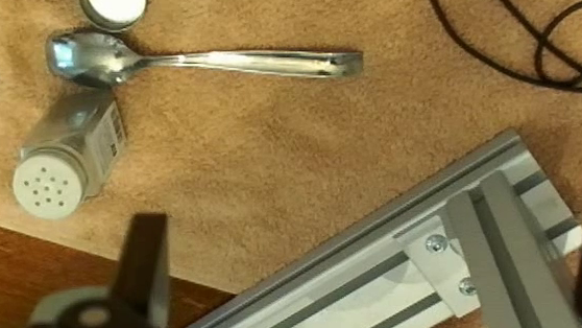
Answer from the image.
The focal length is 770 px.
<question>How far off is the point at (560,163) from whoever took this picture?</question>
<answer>Estimated at 52.5 centimeters.</answer>
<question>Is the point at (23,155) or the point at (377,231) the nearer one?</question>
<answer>I'd say the point at (23,155).</answer>
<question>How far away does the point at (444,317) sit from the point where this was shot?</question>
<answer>Its depth is about 53.2 centimeters.</answer>
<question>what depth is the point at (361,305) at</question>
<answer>That's 53.2 centimeters.</answer>
